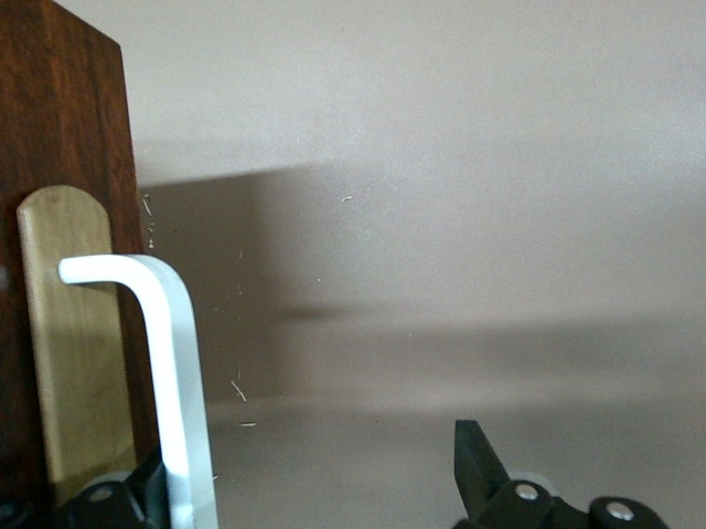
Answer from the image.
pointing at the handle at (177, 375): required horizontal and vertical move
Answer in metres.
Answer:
0.039 m to the left / 0.037 m up
